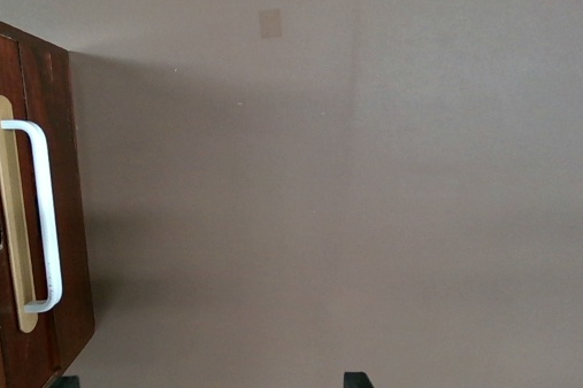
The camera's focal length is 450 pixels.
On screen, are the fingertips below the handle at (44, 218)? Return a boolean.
True

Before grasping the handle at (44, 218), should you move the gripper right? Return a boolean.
False

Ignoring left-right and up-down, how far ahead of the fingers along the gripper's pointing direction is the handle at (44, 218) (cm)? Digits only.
22.8

